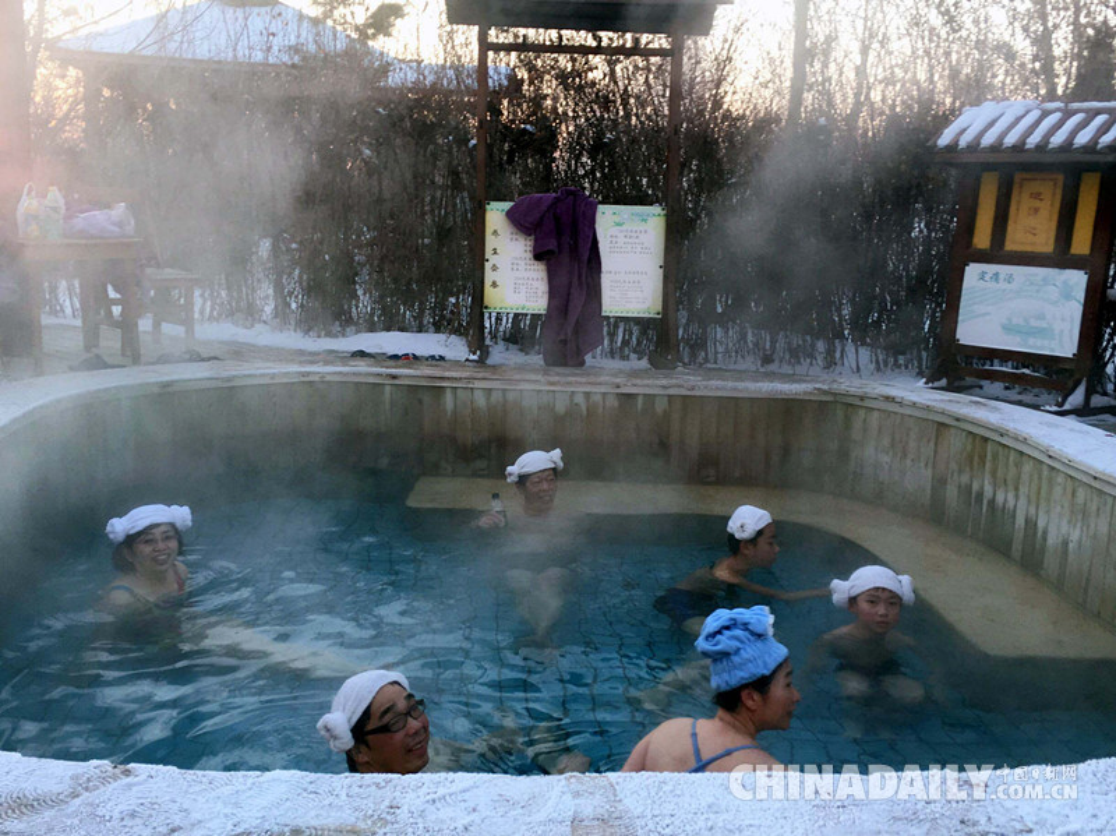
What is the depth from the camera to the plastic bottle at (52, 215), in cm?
666.0
